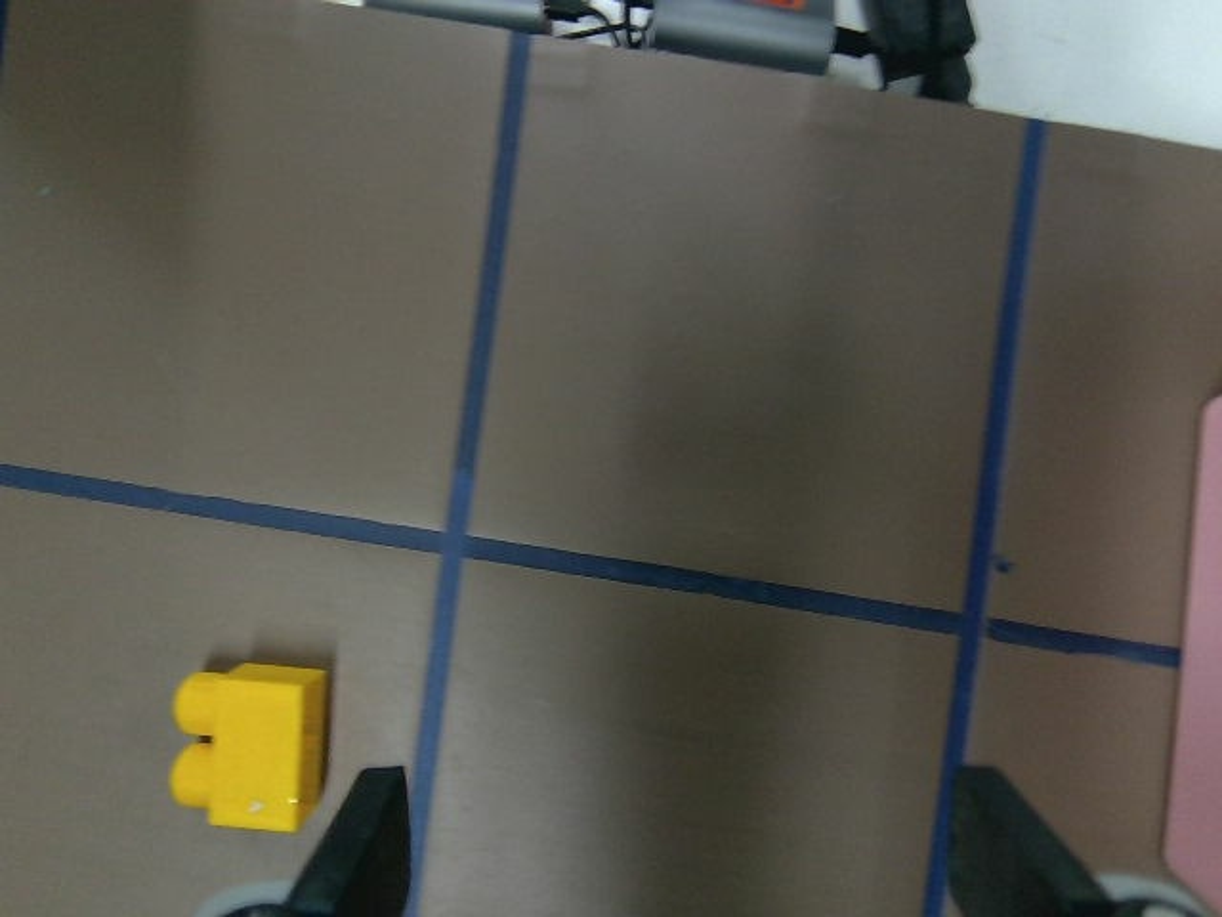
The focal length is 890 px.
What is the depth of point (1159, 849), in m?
0.41
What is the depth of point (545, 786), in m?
0.41
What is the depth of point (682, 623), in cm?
40.8
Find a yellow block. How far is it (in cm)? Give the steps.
Location: (252, 772)
Edge pixels: (244, 827), (252, 662)
Apparent size = √((252 − 244)² + (827 − 662)²) = 165 px
Physical size ≈ 6.8 cm
Depth = focal length × physical size / apparent size = 890 × 6.8 / 165 = 36.7 cm
